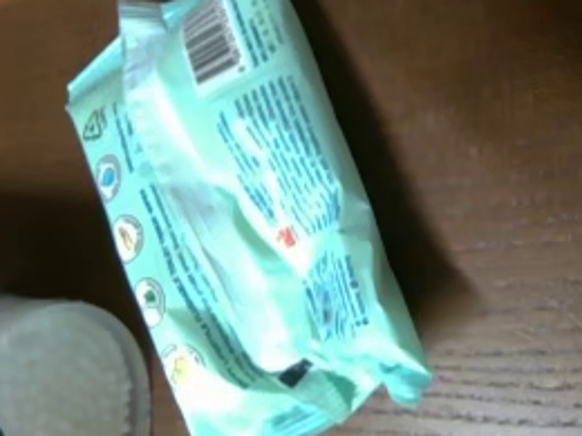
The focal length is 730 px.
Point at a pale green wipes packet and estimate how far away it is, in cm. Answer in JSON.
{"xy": [213, 139], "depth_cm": 18.5}
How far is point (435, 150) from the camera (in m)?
0.19
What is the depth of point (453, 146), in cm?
18.7
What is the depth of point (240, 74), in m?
0.18
